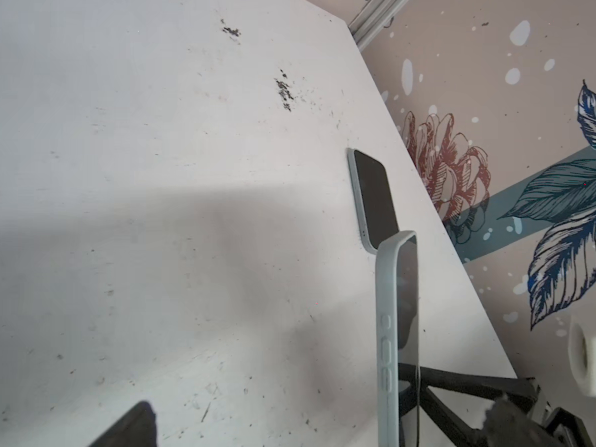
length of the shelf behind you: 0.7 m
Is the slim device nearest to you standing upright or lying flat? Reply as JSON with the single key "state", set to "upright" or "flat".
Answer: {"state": "upright"}
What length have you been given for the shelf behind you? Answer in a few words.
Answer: 0.7 m
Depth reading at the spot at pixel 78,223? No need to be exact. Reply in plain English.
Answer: About 23 cm.
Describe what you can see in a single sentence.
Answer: Two phone-like devices with dark faces, one propped up by a black stand-like object and one resting behind it, are on a scuffed white surface beside a wall with floral and leaf decoration.
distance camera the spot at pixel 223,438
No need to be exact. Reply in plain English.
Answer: Looks like 23 cm.
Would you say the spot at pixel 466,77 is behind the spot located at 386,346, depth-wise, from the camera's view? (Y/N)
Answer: Y.
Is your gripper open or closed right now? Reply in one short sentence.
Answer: My gripper is open.
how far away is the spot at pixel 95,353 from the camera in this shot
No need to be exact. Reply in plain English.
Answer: Maybe 21 cm.
